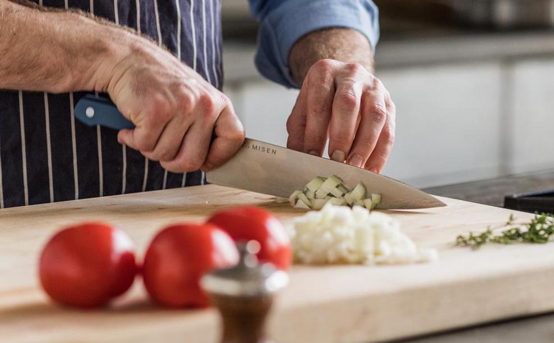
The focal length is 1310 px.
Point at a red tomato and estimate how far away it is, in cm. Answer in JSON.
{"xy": [87, 264], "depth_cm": 82.8}
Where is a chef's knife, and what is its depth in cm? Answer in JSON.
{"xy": [276, 165], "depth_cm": 114.7}
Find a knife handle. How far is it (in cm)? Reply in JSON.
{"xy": [103, 113], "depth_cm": 114.4}
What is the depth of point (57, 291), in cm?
83.5
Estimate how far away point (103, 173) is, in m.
1.22
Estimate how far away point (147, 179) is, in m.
1.24
